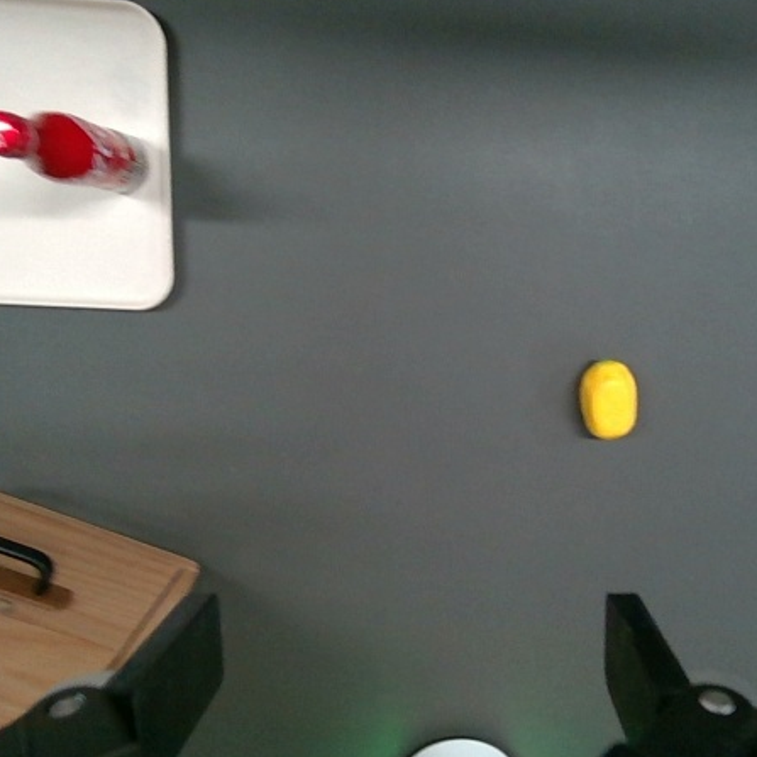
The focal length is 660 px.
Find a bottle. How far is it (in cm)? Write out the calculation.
Location: (71, 151)
Endpoints: (48, 176), (69, 115)
Span in pixels = √((69 − 48)² + (176 − 115)²) = 65 px
True span ≈ 4.6 cm
Distance = focal length × true span / span in pixels = 660 × 4.6 / 65 = 46.7 cm
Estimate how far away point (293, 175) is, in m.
0.599
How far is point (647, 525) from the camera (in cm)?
70.8
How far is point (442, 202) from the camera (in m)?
0.616
